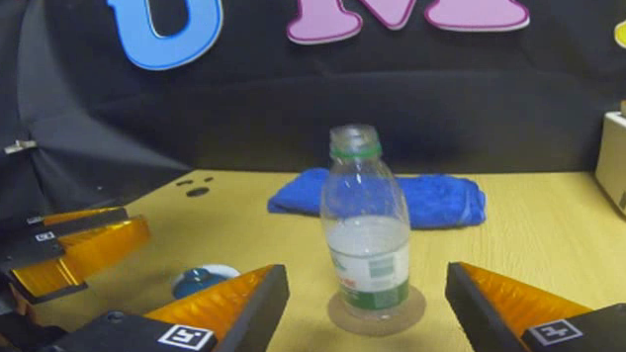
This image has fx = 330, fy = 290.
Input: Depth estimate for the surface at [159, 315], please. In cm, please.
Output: 9.8
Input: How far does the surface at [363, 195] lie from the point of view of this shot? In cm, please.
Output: 22.5
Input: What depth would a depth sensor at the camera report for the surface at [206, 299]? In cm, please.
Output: 11.5
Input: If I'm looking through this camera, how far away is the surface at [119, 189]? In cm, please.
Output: 77.8
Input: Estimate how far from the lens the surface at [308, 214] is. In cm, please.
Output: 55.6
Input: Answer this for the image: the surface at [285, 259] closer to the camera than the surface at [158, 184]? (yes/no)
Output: yes
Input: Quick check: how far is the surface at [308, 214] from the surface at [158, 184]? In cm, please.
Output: 47.5
